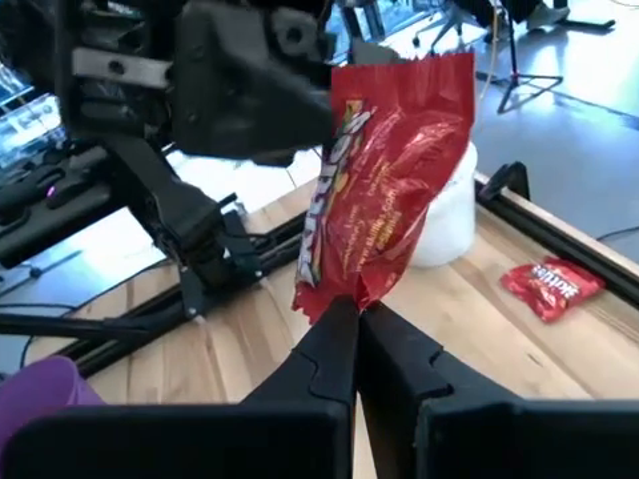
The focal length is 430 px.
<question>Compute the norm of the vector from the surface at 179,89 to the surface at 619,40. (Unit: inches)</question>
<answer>120.3in</answer>
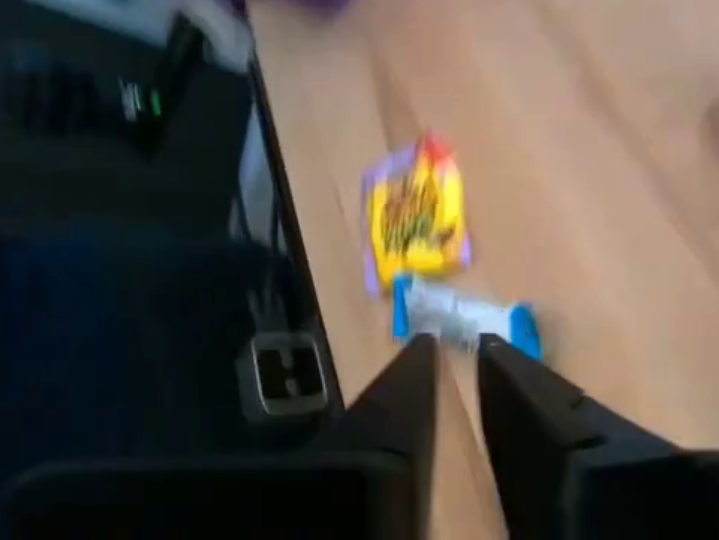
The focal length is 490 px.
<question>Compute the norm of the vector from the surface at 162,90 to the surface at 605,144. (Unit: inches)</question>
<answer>24.0in</answer>
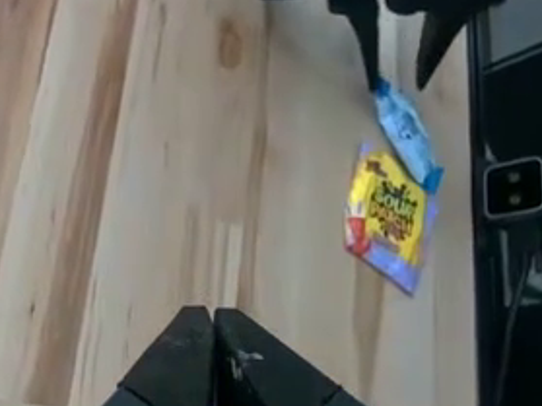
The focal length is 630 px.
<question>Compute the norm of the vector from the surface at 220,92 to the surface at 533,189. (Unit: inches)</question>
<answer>10.3in</answer>
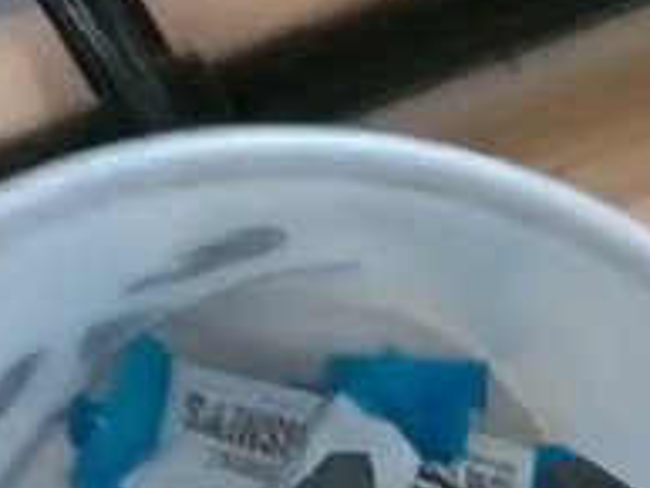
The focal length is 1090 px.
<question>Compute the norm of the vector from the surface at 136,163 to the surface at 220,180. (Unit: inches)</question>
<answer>0.4in</answer>
